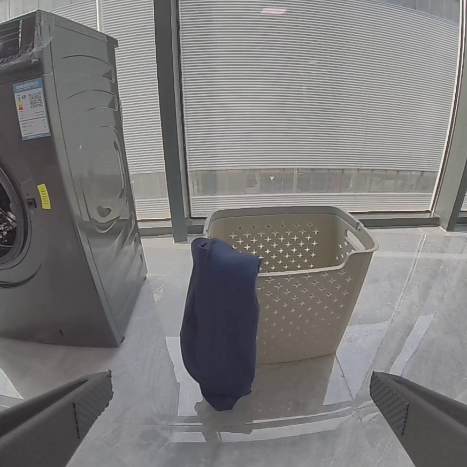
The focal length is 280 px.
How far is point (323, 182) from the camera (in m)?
1.382
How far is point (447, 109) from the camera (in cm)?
119.8
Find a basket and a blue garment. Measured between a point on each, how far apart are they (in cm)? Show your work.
Basket: at (298, 273), depth ≈ 54.5 cm
Blue garment: at (219, 324), depth ≈ 52.6 cm
Difference across the image ≈ 18.4 cm
Depth difference = 54.5 - 52.6 = 1.9 cm
Distance = √(difference across the image² + depth difference²) = √(18.4² + 1.9²) = 18.5 cm
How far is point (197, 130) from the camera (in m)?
1.209
